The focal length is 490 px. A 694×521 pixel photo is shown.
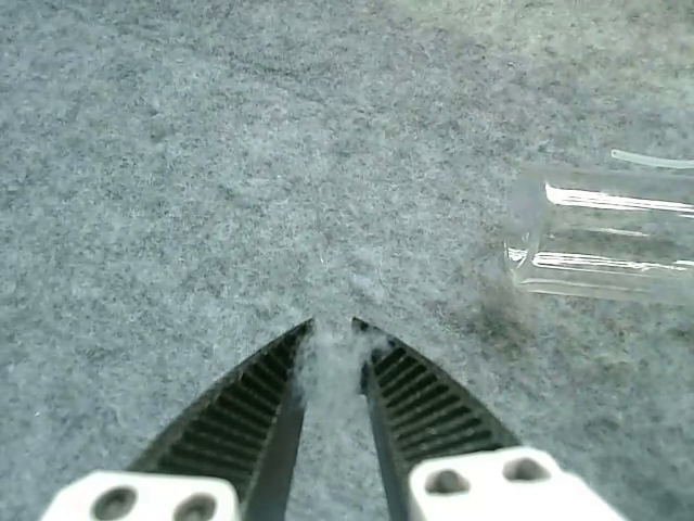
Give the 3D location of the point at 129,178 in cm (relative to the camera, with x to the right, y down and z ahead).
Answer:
(-8.8, -3.3, 19.9)

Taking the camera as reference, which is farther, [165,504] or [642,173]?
[642,173]

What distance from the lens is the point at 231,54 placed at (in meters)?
0.220

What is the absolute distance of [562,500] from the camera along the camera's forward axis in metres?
0.071

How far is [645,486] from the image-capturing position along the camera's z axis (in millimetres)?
153

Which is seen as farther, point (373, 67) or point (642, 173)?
point (373, 67)

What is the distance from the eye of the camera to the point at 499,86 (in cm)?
20.9

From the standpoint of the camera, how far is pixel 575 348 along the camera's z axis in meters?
0.169

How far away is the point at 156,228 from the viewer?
0.190 metres

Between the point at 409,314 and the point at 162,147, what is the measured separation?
0.123m

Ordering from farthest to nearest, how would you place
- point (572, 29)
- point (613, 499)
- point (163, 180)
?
point (572, 29)
point (163, 180)
point (613, 499)

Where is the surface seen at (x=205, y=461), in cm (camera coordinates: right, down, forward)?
(-2.4, 3.4, 8.4)

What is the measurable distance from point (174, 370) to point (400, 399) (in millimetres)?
97

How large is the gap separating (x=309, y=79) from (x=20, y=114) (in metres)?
0.126

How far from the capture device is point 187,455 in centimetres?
8.5

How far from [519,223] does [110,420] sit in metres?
0.161

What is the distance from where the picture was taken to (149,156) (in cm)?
20.2

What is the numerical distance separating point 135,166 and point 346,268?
0.321 feet

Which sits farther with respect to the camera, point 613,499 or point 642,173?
point 642,173

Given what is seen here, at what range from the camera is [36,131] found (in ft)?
0.684

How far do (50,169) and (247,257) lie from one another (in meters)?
0.093

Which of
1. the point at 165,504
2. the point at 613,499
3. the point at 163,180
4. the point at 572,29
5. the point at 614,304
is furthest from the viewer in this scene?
the point at 572,29

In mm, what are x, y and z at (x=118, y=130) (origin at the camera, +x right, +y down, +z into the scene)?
(-97, -55, 207)
